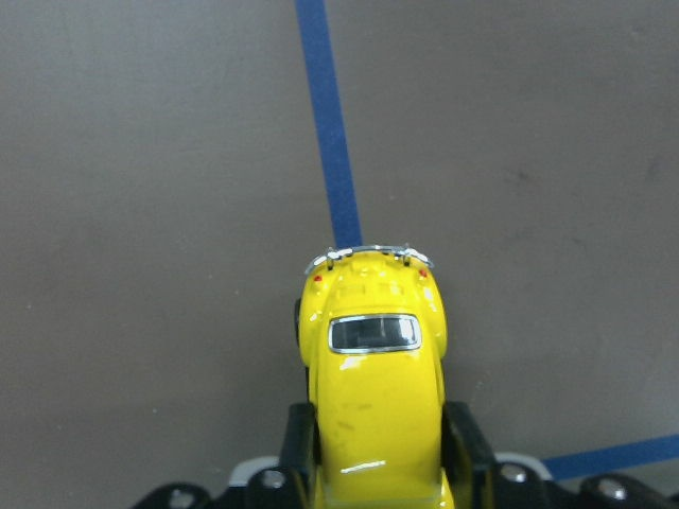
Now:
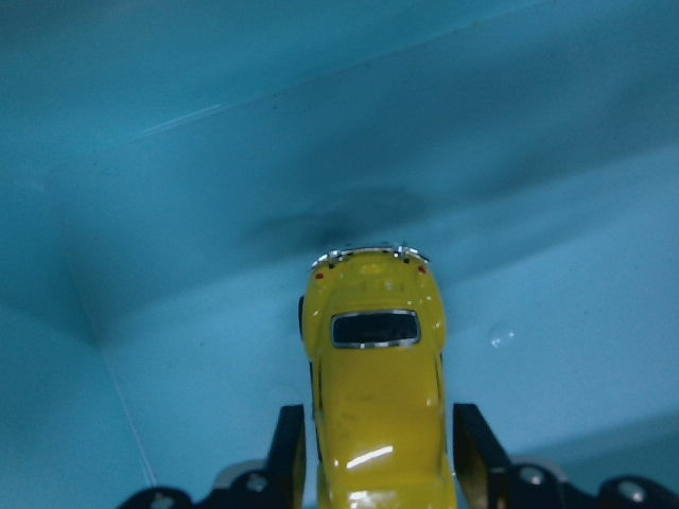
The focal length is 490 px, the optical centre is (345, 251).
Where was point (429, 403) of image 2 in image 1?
moved
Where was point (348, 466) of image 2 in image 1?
moved
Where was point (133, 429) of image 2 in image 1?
out of view
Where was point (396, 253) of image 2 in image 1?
moved
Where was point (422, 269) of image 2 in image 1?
moved
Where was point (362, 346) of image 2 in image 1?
moved
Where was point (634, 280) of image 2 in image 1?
out of view
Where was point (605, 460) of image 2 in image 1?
out of view
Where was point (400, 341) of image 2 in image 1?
moved
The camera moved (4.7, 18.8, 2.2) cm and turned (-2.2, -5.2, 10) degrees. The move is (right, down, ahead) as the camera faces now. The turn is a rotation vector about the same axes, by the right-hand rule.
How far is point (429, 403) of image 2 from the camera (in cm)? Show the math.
Match in image 1: it moved, so can't triangulate
Depth ≈ 13.7 cm
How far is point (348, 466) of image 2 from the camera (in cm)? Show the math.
Match in image 1: it moved, so can't triangulate
Depth ≈ 13.6 cm
